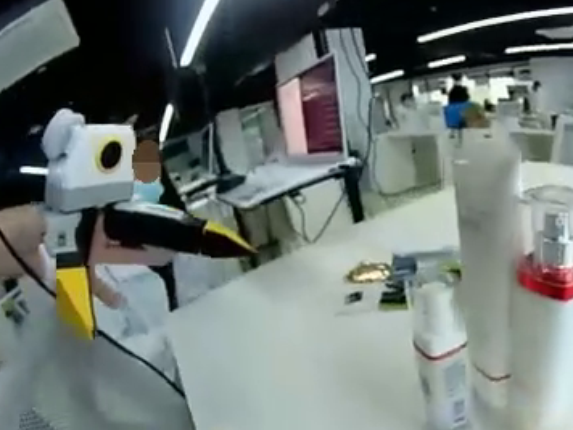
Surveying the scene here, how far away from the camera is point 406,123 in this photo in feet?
11.292

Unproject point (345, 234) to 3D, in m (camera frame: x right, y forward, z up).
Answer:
(0.118, 0.673, -0.039)

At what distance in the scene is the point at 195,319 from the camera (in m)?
0.516

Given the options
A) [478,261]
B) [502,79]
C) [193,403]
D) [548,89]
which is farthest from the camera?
[502,79]

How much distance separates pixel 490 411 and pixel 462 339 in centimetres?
8.9

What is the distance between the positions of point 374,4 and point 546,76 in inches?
112.48

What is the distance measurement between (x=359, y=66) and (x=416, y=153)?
73.62 inches

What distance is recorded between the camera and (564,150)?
1.285m

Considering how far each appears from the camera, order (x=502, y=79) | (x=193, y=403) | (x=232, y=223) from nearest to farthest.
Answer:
(x=193, y=403) < (x=232, y=223) < (x=502, y=79)

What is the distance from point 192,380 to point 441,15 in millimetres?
5461

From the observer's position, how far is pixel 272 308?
0.466 m

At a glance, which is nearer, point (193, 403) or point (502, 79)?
point (193, 403)

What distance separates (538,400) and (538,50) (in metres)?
5.889

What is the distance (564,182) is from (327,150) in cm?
60.7

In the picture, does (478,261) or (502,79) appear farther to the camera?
(502,79)

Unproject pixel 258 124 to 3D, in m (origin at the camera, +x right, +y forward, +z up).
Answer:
(-0.483, 5.095, 1.381)

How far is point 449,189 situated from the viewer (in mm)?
801

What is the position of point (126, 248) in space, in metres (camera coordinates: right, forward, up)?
(-0.151, 0.291, -0.022)

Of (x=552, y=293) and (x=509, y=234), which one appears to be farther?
(x=509, y=234)

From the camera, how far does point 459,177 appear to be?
0.184 meters

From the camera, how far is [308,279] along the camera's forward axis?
1.712 feet

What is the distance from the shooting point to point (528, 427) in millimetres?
145

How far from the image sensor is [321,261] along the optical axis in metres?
0.574
